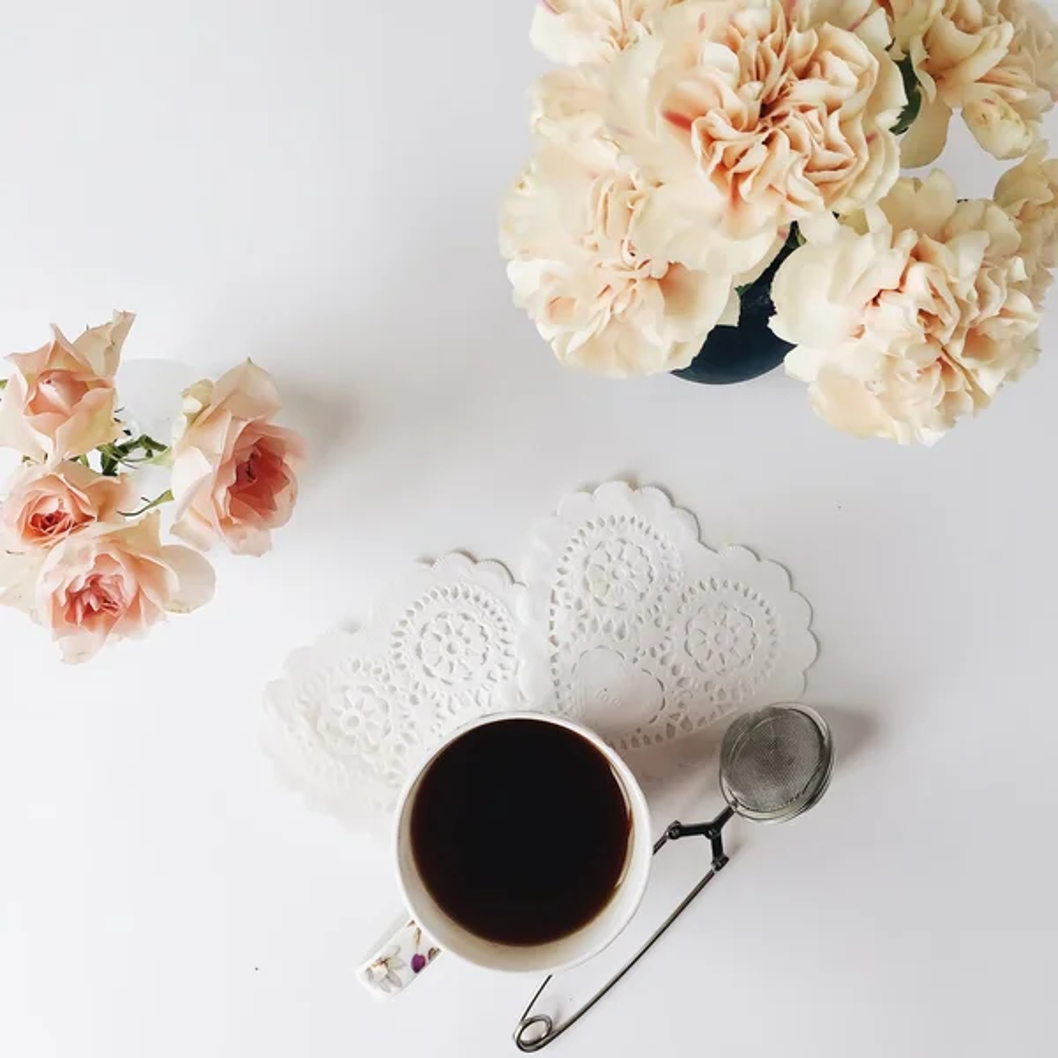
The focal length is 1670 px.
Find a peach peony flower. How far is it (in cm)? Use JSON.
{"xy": [907, 312], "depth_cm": 42.2}
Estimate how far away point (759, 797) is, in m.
0.58
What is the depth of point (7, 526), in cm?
51.2
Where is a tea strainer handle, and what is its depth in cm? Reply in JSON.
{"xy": [545, 1020], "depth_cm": 60.0}
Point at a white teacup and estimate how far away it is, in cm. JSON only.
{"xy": [489, 953], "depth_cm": 56.6}
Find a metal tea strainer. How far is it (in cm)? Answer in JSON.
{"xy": [752, 790], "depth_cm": 58.3}
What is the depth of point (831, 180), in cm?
40.6
